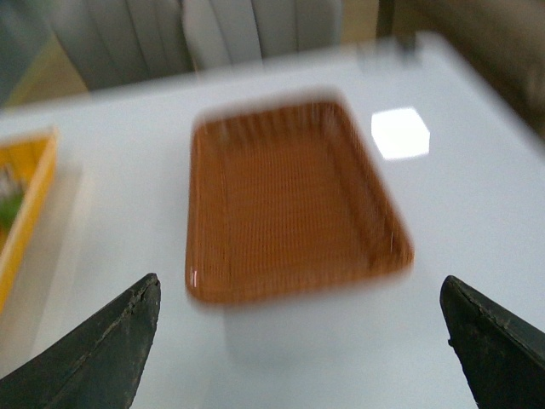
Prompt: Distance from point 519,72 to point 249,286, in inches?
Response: around 36.7 inches

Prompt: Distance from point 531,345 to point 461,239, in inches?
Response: around 16.7 inches

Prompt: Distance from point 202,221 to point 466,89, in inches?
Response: around 23.2 inches

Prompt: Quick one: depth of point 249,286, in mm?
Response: around 413 millimeters

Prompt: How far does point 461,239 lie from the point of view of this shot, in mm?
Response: around 445 millimeters

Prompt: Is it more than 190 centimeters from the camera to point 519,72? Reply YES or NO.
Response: NO

